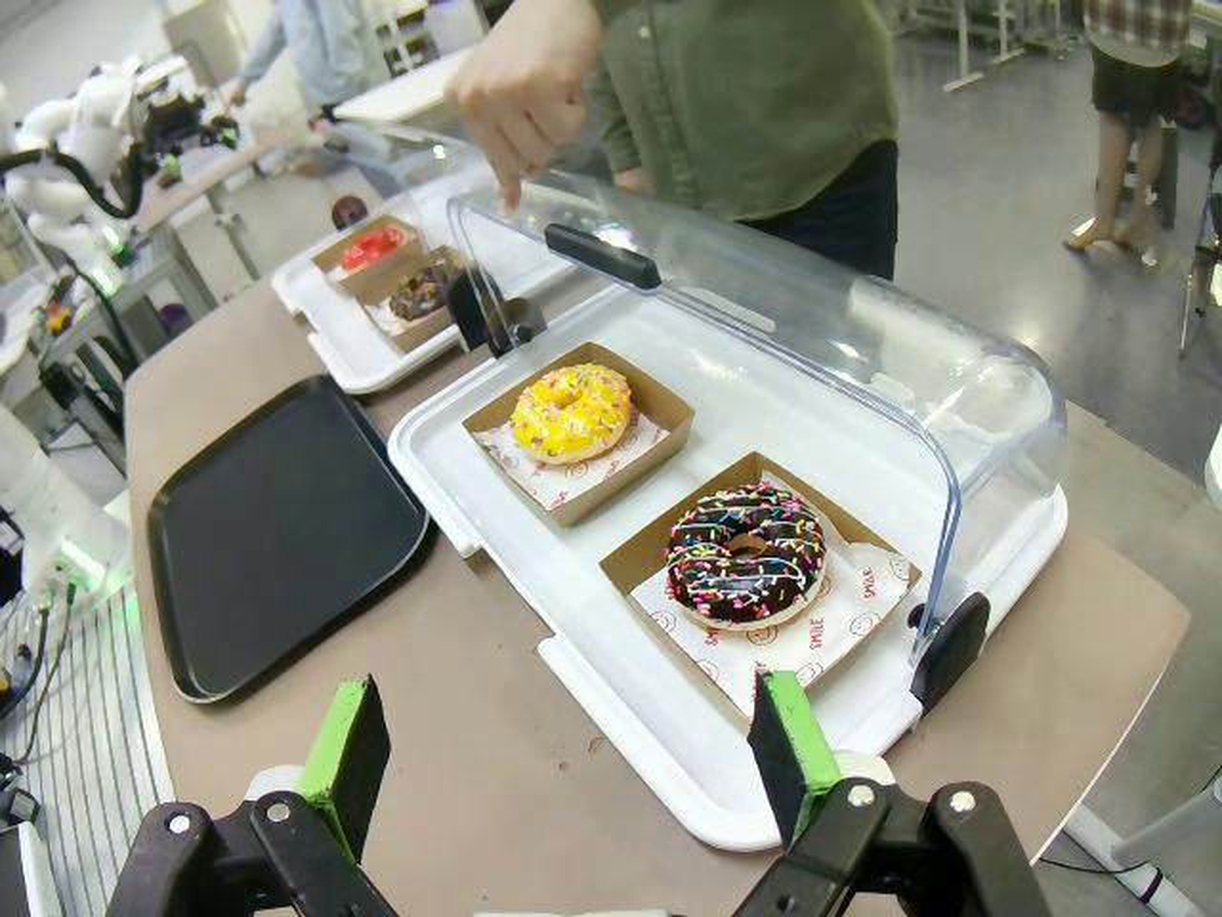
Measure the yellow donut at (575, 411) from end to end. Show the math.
Actual size ~ 9.0 cm
Endpoints: (512, 429), (629, 400)
Size in pixels = sqrt((629 - 512)**2 + (429 - 400)**2) = 121 px
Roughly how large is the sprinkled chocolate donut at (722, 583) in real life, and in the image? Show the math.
Actual size ~ 8.9 cm
Endpoints: (667, 553), (823, 553)
Size in pixels = 823 - 667 = 156 px
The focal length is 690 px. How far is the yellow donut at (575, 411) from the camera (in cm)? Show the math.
Depth = focal length * actual size / size in pixels = 690 * 9.0 / 121 = 51.3 cm
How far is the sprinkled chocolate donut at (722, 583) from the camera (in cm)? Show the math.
Depth = focal length * actual size / size in pixels = 690 * 8.9 / 156 = 39.4 cm
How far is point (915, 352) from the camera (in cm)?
27.1
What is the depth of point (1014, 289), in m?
1.676
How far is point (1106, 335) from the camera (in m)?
1.475
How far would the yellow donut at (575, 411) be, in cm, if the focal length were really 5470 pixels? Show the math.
Depth = focal length * actual size / size in pixels = 5470 * 9.0 / 121 = 406.9 cm
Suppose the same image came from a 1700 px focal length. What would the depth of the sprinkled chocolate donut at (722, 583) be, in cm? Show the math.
Depth = focal length * actual size / size in pixels = 1700 * 8.9 / 156 = 97.0 cm
